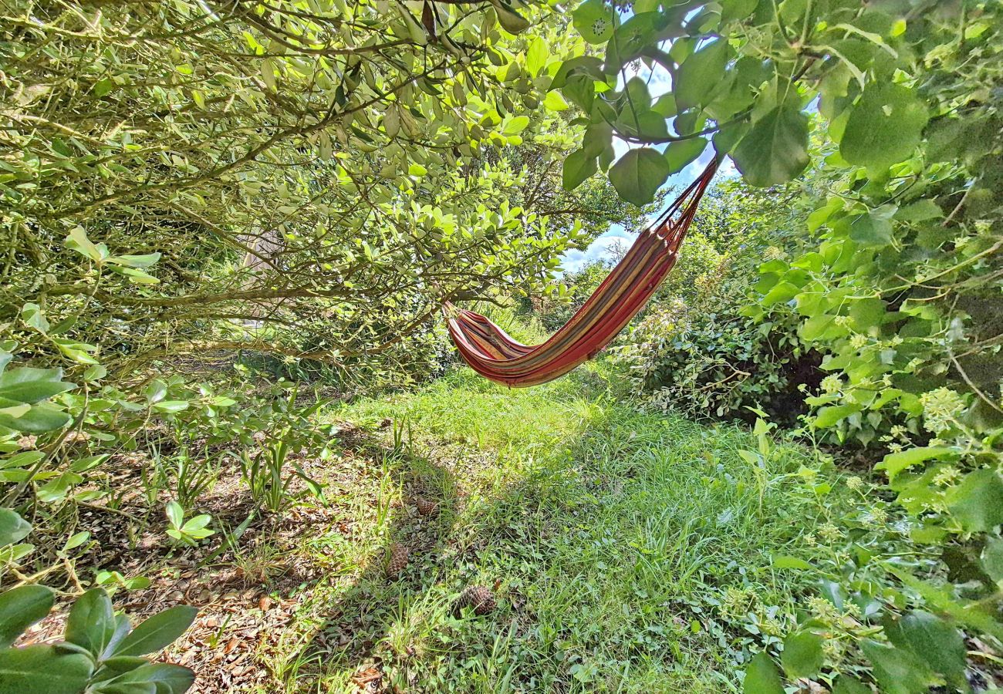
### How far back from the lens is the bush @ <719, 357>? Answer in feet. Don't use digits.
twelve feet

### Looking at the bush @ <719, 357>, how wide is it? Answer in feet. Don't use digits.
six feet

